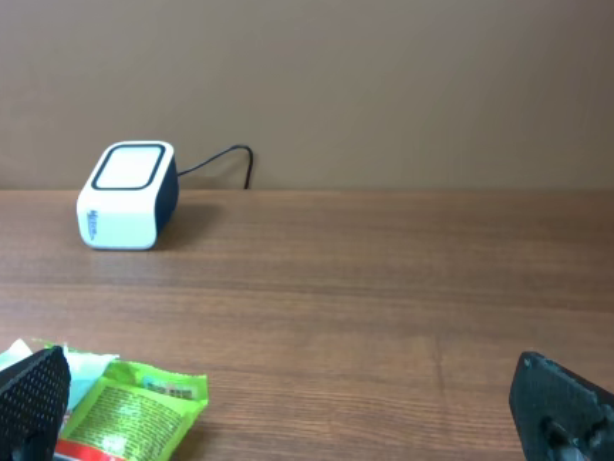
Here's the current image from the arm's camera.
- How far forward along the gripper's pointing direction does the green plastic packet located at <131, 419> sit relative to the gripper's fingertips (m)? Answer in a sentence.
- For the fingertips to be even with the green plastic packet located at <131, 419>, the arm must advance 0.11 m.
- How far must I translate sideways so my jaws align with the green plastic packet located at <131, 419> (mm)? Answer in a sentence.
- With respect to the gripper tips, the lateral displacement of the green plastic packet located at <131, 419> is 91 mm to the left.
